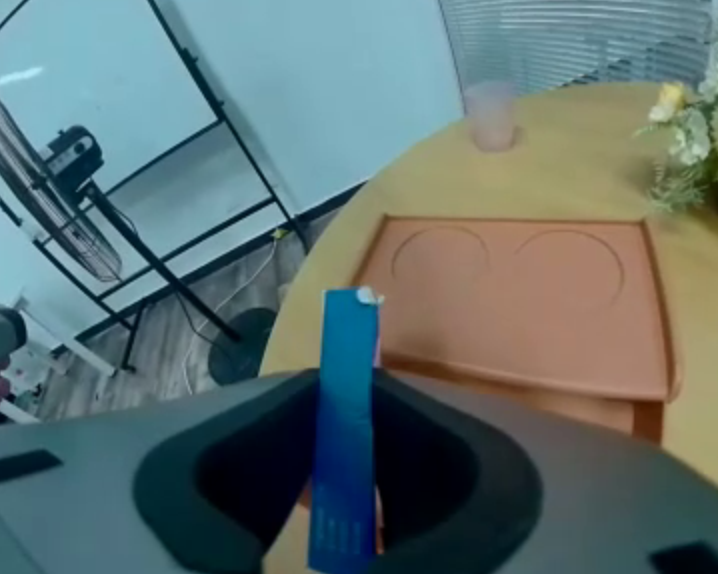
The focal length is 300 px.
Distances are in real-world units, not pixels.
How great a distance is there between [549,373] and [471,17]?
1405mm

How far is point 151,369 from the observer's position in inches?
64.13

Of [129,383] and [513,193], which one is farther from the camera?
[129,383]

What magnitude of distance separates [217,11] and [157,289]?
6.193 ft

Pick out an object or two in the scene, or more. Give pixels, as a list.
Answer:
- small package (347, 423)

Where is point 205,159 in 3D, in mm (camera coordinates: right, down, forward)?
(-866, -690, 1465)

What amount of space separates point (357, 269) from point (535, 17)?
1.09 m

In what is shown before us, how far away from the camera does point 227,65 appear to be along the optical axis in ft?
3.85

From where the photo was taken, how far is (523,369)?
0.601 feet

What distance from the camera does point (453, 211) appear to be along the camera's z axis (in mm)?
390

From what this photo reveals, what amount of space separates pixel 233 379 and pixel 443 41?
75.45 inches

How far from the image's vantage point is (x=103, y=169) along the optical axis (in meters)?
1.07

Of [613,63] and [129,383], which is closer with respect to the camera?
[613,63]

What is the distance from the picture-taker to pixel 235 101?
1.31 metres

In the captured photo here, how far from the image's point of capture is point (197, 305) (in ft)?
3.98

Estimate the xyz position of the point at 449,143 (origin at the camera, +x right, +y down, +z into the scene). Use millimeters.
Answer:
(167, -257, 497)

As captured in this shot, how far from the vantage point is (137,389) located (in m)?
1.57

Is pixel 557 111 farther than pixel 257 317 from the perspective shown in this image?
No
